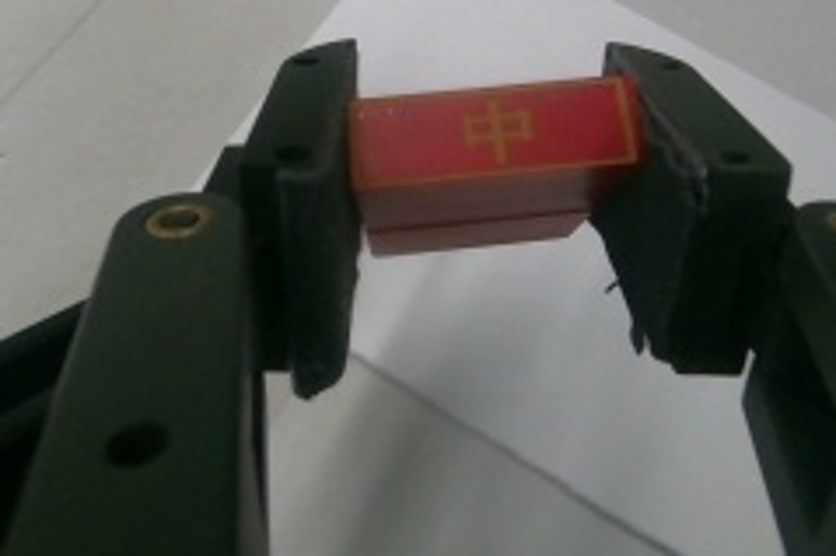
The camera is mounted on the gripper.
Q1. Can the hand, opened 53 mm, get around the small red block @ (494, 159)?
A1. yes

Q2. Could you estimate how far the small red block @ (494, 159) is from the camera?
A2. About 3.6 in.

